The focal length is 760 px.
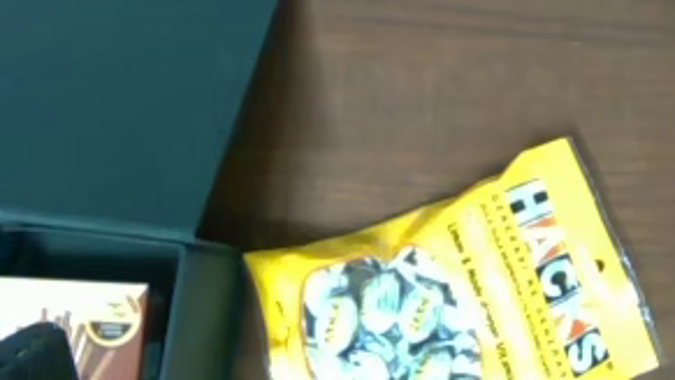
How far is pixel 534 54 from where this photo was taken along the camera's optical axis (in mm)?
370

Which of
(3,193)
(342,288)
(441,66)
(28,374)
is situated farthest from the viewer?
(441,66)

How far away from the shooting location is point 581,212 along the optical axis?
1.133 feet

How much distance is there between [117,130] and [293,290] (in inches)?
4.11

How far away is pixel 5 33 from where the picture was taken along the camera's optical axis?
0.376 metres

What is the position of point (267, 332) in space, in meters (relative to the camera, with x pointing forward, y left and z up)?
(0.361, 0.030, -0.064)

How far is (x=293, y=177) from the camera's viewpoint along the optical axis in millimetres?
384

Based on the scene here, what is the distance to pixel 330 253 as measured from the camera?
355mm

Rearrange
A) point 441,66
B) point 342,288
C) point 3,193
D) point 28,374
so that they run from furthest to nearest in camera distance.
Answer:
point 441,66
point 342,288
point 3,193
point 28,374

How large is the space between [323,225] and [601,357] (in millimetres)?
145

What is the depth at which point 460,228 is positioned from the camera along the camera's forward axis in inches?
13.37

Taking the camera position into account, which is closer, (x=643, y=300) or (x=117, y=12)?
(x=643, y=300)

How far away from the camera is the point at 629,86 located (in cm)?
36.0

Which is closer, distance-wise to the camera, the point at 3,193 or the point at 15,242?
the point at 3,193

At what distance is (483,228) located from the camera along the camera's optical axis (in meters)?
0.338

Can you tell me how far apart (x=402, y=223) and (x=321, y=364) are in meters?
0.073

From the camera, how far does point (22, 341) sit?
3.69 inches

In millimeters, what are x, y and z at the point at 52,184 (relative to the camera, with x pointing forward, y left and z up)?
(323, 114, 3)

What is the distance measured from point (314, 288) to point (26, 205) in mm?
123

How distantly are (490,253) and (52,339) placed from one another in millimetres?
258

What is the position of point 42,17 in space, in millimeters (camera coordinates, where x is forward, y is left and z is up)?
(381, 143, 86)

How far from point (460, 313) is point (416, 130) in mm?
94

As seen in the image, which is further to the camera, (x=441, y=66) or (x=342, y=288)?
(x=441, y=66)
